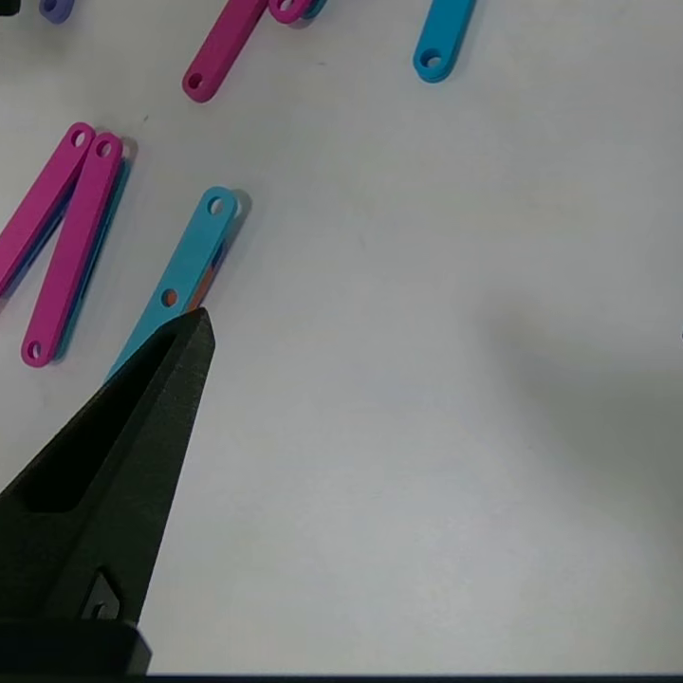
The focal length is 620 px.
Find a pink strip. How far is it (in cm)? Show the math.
Location: (96, 183)
Edges: (34, 366), (111, 135)
Size in the image = √((111 − 34)² + (366 − 135)²) = 243 px
True size ≈ 12.9 cm
Depth = focal length × true size / size in the image = 620 × 12.9 / 243 = 32.9 cm
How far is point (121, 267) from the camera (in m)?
0.324
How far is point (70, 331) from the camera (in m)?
0.328
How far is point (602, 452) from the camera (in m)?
0.240
